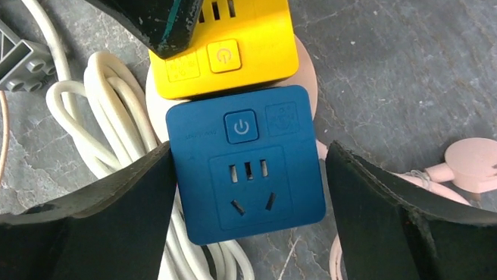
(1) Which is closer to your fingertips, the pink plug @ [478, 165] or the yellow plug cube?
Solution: yellow plug cube
